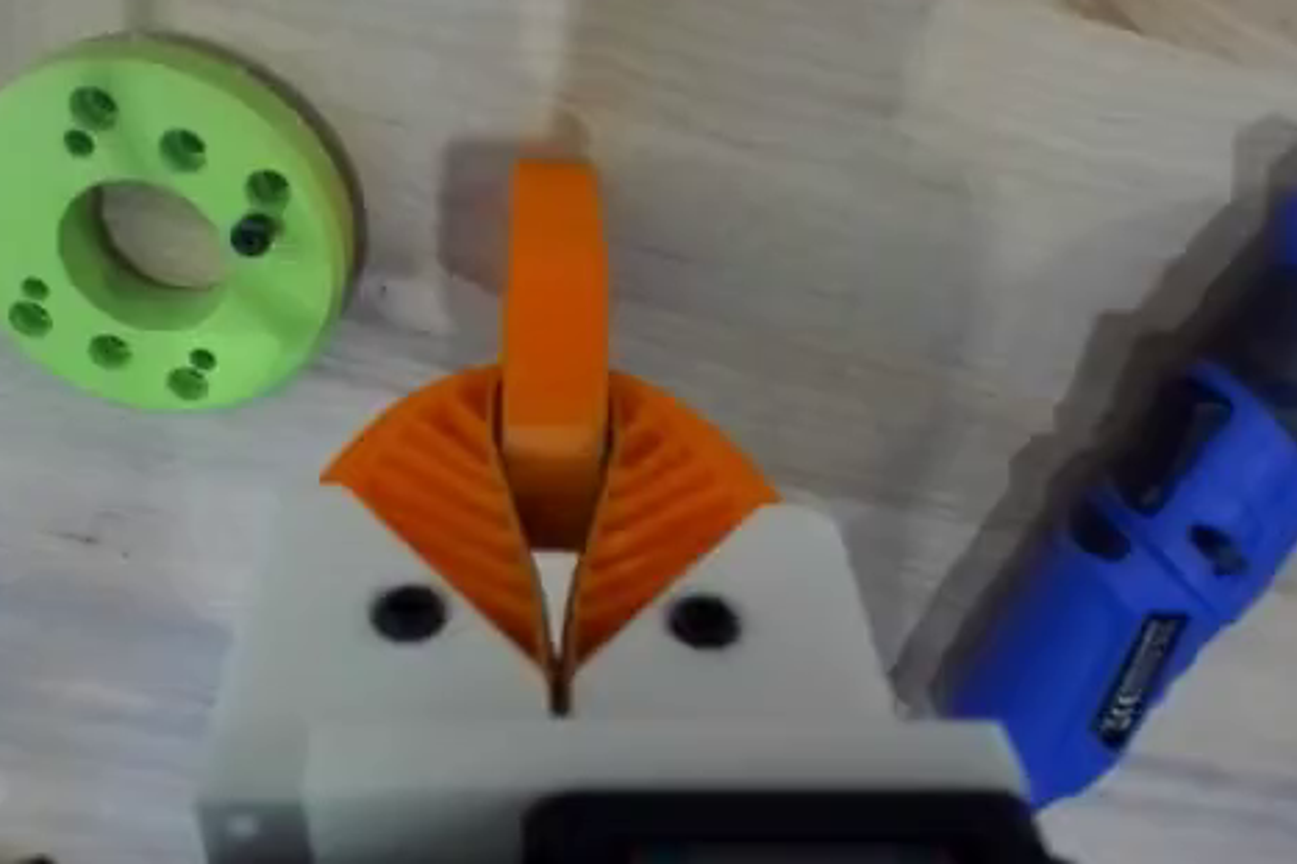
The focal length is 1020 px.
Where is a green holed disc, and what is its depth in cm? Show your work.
Pixel: (140, 112)
Endpoints: (15, 85), (298, 367)
Apparent size = sqrt((298 - 15)^2 + (367 - 85)^2) = 400 px
True size ≈ 8.4 cm
Distance from the camera = focal length * true size / apparent size = 1020 * 8.4 / 400 = 21.4 cm
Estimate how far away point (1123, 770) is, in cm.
35.1
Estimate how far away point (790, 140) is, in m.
0.234
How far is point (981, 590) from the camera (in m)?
0.307
